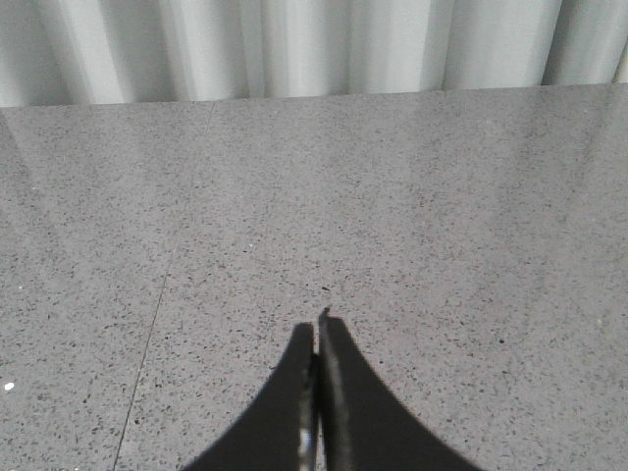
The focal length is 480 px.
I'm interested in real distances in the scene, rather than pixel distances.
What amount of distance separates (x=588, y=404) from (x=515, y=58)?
49.5cm

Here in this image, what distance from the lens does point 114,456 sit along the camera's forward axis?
0.884ft

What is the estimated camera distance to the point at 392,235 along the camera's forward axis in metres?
0.416

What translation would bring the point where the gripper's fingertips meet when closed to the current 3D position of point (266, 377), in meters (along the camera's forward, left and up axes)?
(0.191, 0.031, -0.065)

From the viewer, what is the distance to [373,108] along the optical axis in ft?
2.031

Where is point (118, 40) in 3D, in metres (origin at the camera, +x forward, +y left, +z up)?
(0.593, 0.234, 0.223)

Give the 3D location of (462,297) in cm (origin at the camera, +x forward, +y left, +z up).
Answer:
(35.9, -11.2, -5.4)

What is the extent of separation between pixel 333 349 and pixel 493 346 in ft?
0.861

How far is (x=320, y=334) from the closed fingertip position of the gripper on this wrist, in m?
0.014

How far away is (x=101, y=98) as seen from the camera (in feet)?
2.108

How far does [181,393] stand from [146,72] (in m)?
0.473

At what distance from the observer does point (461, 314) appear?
1.135 feet

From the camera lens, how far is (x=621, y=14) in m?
0.615

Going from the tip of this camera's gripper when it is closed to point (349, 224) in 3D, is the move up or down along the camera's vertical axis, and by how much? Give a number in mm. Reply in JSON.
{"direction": "up", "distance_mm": 32}

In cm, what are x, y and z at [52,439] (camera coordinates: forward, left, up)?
(27.8, 14.7, -12.2)

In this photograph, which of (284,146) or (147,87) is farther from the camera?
(147,87)

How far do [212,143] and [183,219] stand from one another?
14.1 cm

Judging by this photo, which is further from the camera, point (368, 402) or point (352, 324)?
point (352, 324)

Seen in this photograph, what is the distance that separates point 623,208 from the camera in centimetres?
44.2

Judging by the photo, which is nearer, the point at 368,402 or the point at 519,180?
the point at 368,402

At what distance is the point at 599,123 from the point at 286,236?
1.367 ft

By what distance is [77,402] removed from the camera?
11.65 inches

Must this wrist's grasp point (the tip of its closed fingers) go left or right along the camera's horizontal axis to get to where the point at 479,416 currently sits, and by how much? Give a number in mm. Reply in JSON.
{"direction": "right", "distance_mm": 96}

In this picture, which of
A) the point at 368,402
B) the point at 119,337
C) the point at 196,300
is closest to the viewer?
the point at 368,402

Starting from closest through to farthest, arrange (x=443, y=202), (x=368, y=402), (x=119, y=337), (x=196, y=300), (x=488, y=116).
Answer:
(x=368, y=402) < (x=119, y=337) < (x=196, y=300) < (x=443, y=202) < (x=488, y=116)

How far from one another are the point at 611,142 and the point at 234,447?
1.950 feet

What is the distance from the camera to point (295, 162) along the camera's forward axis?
51.6 centimetres
